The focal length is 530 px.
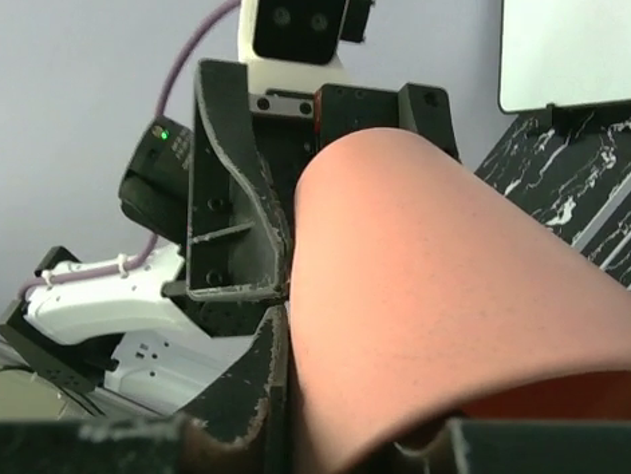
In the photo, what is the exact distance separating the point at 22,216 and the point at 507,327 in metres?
0.823

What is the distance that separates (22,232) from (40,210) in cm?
4.3

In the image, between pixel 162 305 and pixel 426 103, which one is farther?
pixel 162 305

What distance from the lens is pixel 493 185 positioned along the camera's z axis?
76.9cm

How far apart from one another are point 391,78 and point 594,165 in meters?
0.329

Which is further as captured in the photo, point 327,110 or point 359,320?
point 327,110

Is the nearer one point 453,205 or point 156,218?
point 453,205

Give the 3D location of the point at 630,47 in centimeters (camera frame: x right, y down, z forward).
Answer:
(35.6, -21.5, 58.3)

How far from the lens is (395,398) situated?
7.4 cm

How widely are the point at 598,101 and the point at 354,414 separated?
26.53 inches

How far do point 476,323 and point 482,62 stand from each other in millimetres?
835

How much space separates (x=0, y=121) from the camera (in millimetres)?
728

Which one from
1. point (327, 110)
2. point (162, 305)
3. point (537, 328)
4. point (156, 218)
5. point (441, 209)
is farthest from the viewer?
point (162, 305)

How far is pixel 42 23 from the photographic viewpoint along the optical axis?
27.73 inches

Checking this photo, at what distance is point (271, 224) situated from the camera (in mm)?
170

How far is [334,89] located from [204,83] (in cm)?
5.8

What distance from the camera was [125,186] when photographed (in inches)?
12.01

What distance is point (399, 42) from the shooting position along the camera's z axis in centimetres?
79.5

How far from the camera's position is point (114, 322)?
440mm

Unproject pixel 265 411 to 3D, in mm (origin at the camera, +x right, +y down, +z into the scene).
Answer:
(-7, 26, 77)

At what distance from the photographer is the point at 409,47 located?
80.0 cm

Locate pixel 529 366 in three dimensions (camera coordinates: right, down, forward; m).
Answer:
(0.030, 0.018, 0.071)

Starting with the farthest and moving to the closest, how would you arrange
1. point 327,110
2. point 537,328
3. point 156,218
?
point 156,218 > point 327,110 > point 537,328
